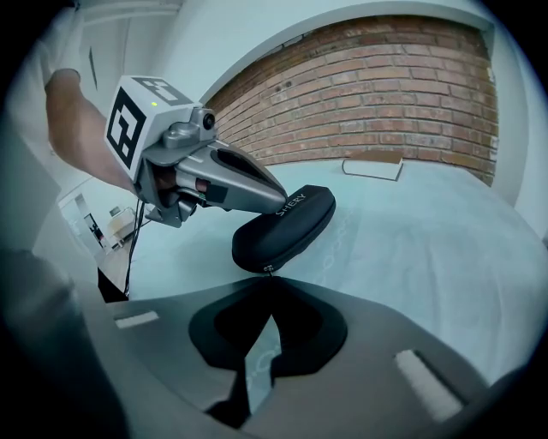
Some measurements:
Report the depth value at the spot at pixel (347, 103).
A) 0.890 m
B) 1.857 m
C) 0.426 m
C

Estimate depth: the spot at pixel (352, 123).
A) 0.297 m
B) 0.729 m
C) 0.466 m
C

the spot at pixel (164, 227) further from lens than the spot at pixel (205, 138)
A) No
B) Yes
B

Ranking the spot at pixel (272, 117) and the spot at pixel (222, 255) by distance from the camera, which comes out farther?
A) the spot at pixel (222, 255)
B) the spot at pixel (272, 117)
B

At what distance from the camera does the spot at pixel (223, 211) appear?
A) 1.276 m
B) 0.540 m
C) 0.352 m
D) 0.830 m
C

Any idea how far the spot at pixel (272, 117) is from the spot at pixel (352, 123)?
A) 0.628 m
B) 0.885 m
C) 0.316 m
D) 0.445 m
D

